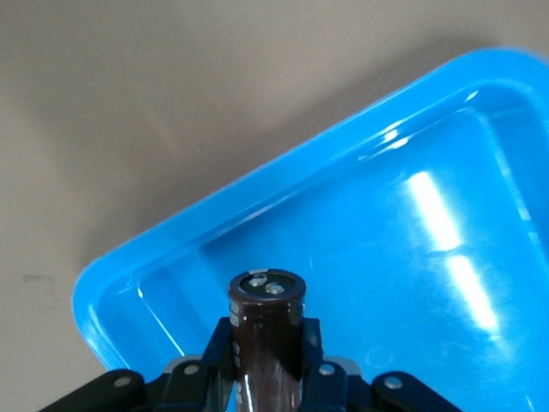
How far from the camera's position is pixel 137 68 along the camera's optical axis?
0.199m

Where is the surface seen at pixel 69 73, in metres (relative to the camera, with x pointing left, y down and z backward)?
(0.106, -0.069, -0.204)

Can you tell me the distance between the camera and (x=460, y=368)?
0.220 metres

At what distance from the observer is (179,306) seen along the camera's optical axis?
0.232 m

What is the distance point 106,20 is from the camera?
0.194 m

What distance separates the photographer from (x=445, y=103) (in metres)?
0.157

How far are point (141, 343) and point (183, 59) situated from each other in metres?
0.160

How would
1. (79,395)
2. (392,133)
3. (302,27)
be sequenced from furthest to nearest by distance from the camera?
(302,27)
(392,133)
(79,395)

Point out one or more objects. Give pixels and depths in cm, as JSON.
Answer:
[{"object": "electrolytic capacitor", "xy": [267, 314], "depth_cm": 13.3}]

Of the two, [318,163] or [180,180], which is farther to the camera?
[180,180]

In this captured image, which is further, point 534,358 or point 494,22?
point 534,358

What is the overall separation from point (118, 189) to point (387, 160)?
14.8 centimetres

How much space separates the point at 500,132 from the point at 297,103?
9.9 cm

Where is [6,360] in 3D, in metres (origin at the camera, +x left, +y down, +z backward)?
(0.179, 0.103, -0.263)

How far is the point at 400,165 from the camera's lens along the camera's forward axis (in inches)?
7.56

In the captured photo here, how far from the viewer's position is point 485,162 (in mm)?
187

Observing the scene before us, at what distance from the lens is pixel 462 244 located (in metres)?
0.199

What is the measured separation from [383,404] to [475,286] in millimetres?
130
